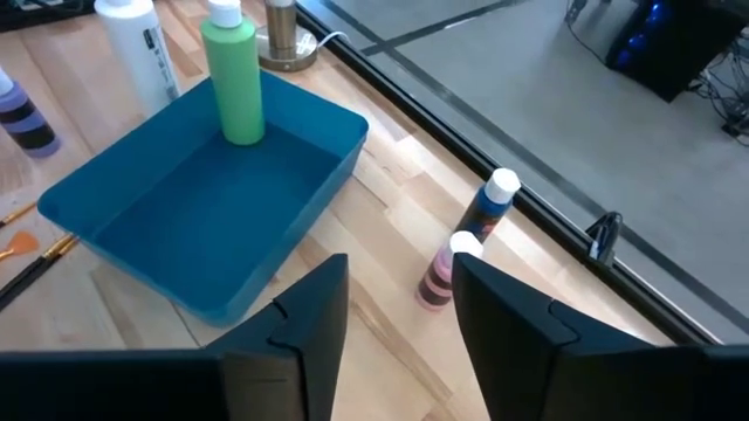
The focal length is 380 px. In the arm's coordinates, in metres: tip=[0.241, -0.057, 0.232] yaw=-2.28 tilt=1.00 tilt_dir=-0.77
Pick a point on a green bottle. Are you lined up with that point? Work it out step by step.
Green bottle: pixel (235, 87)
Where the gripper would land, going straight down: (358, 410)
Offset right in the picture ≈ -0.137 m
Offset up in the picture ≈ 0.280 m
Picture right, in the arm's axes = (cos(yaw), sin(yaw)) = (cos(-2.28), sin(-2.28)) = (-0.651, -0.759)
Picture up, in the arm's axes = (-sin(yaw), cos(yaw)) = (0.759, -0.651)
Move = offset right × picture right + offset up × picture up = -0.137 × (-0.651, -0.759) + 0.280 × (0.759, -0.651) = (0.302, -0.078) m
Goal = tip + move = (0.241, -0.057) + (0.302, -0.078) = (0.543, -0.135) m
Length of the move = √(0.302² + (-0.078)²) = 0.312 m
Lined up (within 0.02 m)? 0.312 ≥ 0.02, so no
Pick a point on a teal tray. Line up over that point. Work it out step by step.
Teal tray: pixel (187, 222)
Where the gripper would land, going straight down: (358, 410)
Offset right in the picture ≈ -0.176 m
Offset up in the picture ≈ 0.165 m
Picture right, in the arm's axes = (cos(yaw), sin(yaw)) = (cos(-2.28), sin(-2.28)) = (-0.651, -0.759)
Picture up, in the arm's axes = (-sin(yaw), cos(yaw)) = (0.759, -0.651)
Move = offset right × picture right + offset up × picture up = -0.176 × (-0.651, -0.759) + 0.165 × (0.759, -0.651) = (0.240, 0.026) m
Goal = tip + move = (0.241, -0.057) + (0.240, 0.026) = (0.481, -0.031) m
Length of the move = √(0.240² + 0.026²) = 0.241 m
Lined up before the move (within 0.02 m)? 0.241 ≥ 0.02, so no
